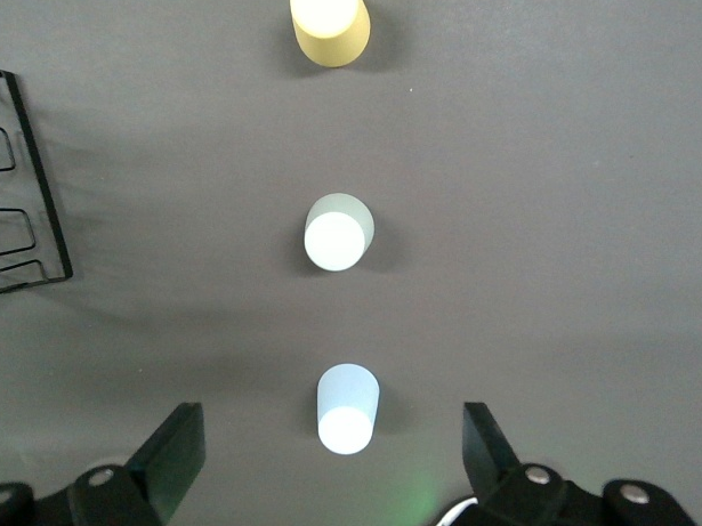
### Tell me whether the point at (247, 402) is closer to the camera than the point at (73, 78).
Nope.

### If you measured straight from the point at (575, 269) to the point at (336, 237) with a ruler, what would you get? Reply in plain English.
Looks like 28.8 cm.

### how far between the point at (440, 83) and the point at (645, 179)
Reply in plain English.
Close to 24.9 cm.

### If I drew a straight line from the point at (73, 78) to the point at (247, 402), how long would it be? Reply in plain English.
approx 41.3 cm

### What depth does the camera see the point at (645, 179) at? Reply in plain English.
Close to 47.6 cm.

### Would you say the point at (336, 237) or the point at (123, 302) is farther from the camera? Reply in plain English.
It would be the point at (123, 302).

